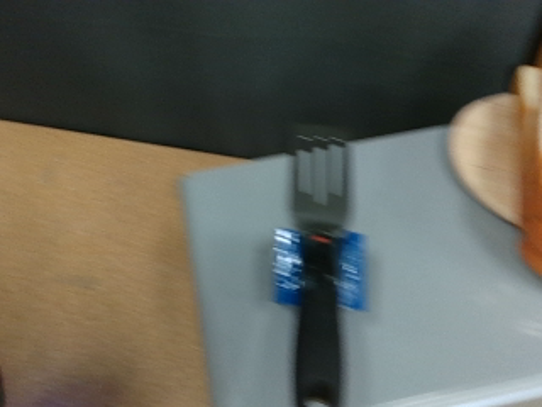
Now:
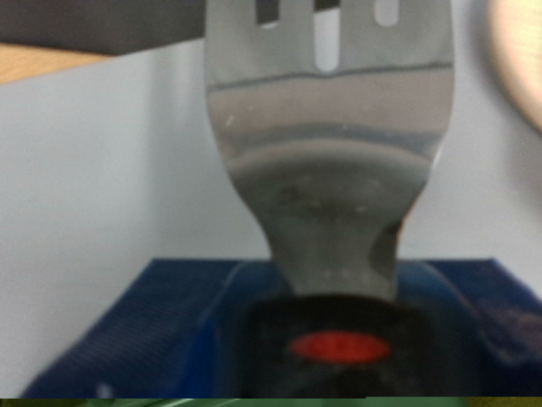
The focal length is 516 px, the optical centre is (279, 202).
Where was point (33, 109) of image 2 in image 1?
[248, 179]
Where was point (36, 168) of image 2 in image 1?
[249, 204]
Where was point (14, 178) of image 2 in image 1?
[240, 208]
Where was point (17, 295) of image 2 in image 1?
[241, 256]
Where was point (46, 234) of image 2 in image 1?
[253, 232]
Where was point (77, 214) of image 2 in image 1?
[267, 225]
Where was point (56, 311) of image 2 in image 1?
[257, 263]
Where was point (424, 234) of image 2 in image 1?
[426, 248]
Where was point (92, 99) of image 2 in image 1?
[274, 176]
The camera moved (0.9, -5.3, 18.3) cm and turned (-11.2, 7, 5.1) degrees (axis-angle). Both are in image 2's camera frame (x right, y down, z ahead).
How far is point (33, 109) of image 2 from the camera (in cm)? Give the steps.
Match in image 1: (248, 179)
Lens distortion: small
Corrected for the turn = (248, 179) rotated by (11.2, -7, -5.1) degrees = (175, 80)
Parallax in x = 175 - 33 = 142 px
Pixels from centre = 175 - 279 = -104 px
Depth = (focal length · move right - pixels from centre · move ahead) / parallax = (516 · 0.9 - (-104) · 18.3) / 142 = (464.4 - (-1903.2)) / 142 = 2367.6 / 142 = 16.7 cm
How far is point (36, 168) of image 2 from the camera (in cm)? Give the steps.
Match in image 1: (249, 204)
Lens distortion: small
Corrected for the turn = (249, 204) rotated by (11.2, -7, -5.1) degrees = (179, 107)
Parallax in x = 179 - 36 = 143 px
Pixels from centre = 179 - 279 = -100 px
Depth = (focal length · move right - pixels from centre · move ahead) / parallax = (516 · 0.9 - (-100) · 18.3) / 143 = (464.4 - (-1830)) / 143 = 2294.4 / 143 = 16.0 cm
